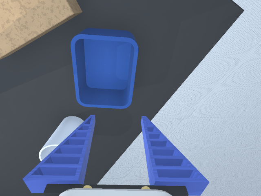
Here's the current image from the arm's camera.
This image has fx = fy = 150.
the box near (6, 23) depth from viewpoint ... 17.8 centimetres
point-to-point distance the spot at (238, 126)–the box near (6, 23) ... 200.5 centimetres
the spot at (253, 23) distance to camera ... 111.1 centimetres
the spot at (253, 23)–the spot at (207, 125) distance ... 96.6 centimetres
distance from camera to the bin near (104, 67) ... 26.6 centimetres
